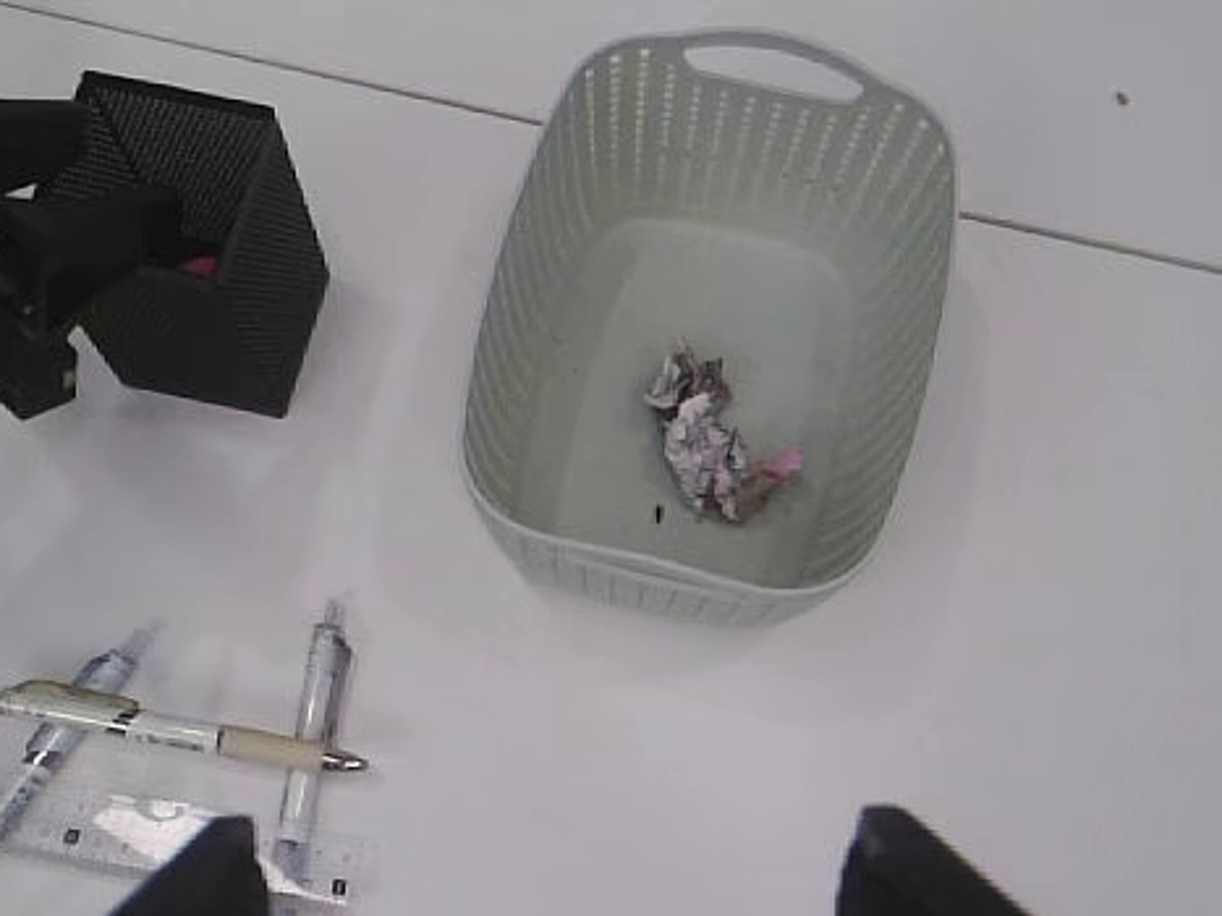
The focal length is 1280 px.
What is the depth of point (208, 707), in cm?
49.8
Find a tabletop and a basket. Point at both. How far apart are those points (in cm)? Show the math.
Tabletop: at (1181, 603), depth ≈ 51.1 cm
Basket: at (503, 393), depth ≈ 48.7 cm
Offset across the image ≈ 27.9 cm
Depth offset = 51.1 - 48.7 = 2.4 cm
Total distance = √(offset across the image² + depth offset²) = √(27.9² + 2.4²) = 28.0 cm
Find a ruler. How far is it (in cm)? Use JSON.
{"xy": [137, 833], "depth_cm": 48.0}
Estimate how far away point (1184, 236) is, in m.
0.565
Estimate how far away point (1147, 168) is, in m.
0.575
